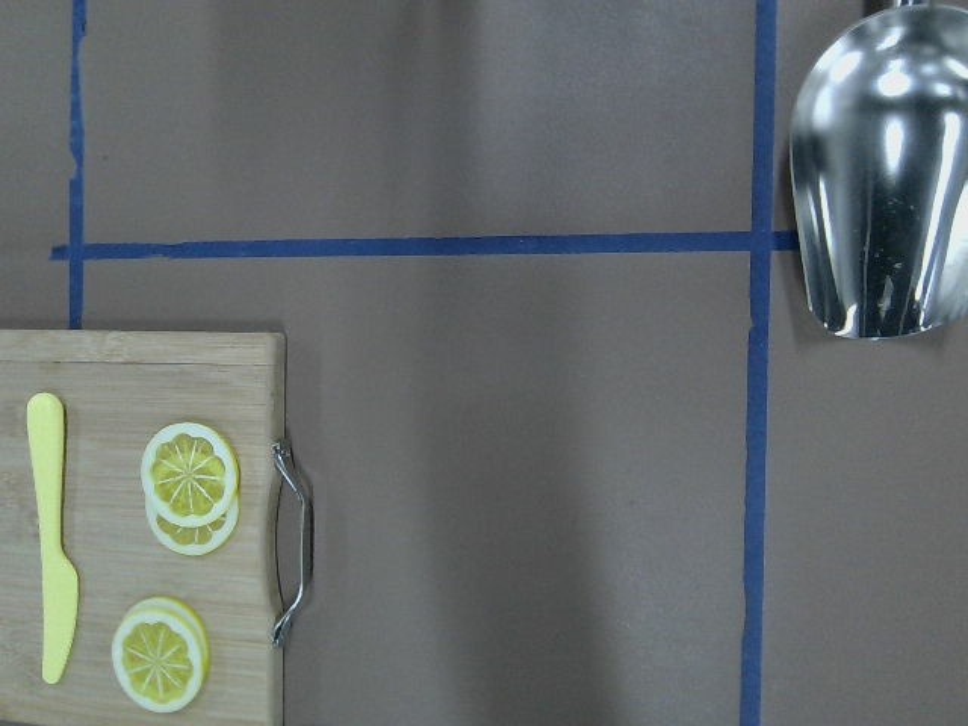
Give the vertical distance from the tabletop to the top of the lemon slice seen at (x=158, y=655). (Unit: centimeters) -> 2.3 cm
